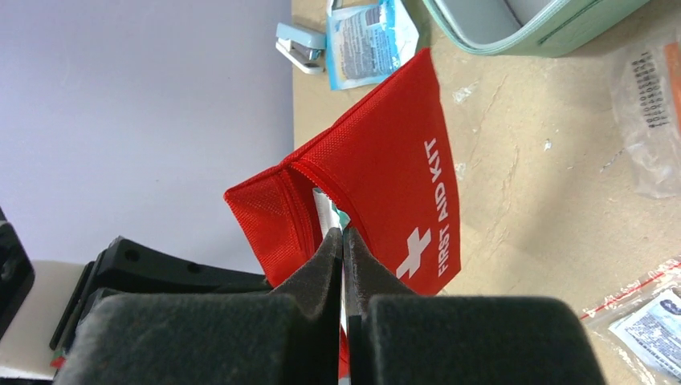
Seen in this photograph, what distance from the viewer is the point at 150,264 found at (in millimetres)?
185

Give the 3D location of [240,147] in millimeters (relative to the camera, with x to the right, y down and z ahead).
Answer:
(-179, -86, 585)

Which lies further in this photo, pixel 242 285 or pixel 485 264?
pixel 485 264

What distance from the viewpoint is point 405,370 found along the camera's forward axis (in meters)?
0.030

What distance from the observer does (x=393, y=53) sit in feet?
1.127

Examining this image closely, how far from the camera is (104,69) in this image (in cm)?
43.8

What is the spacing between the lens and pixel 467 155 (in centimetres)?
32.2

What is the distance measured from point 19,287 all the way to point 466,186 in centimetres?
31.9

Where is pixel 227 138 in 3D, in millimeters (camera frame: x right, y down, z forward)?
(-194, -98, 567)

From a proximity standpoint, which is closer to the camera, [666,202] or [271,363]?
[271,363]

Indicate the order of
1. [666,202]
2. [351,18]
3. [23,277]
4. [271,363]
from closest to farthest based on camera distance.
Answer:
1. [271,363]
2. [23,277]
3. [666,202]
4. [351,18]

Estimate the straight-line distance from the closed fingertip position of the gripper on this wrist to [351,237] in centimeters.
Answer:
2.1

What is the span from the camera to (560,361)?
31 mm

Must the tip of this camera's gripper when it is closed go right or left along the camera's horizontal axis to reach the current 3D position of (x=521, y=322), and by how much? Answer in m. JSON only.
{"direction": "right", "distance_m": 0.018}

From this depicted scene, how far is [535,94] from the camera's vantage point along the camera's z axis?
260 millimetres

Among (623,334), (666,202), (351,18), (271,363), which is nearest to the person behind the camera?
(271,363)

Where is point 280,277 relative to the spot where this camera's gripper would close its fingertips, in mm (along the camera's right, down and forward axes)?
(-33, 26, 30)

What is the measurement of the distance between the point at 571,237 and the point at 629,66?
12.2 centimetres

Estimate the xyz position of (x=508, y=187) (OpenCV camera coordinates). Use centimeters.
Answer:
(13.8, -0.9, 29.6)

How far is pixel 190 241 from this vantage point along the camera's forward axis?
59.8 centimetres

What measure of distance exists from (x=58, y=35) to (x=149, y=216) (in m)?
0.262

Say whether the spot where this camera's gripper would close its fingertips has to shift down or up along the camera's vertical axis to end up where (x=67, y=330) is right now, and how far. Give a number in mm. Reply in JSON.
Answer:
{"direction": "down", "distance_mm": 45}

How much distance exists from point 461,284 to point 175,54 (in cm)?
47.2

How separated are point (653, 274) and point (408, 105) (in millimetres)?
203

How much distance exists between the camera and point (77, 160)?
0.458 meters

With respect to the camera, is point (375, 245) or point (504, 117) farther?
point (504, 117)

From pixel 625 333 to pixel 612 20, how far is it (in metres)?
0.209
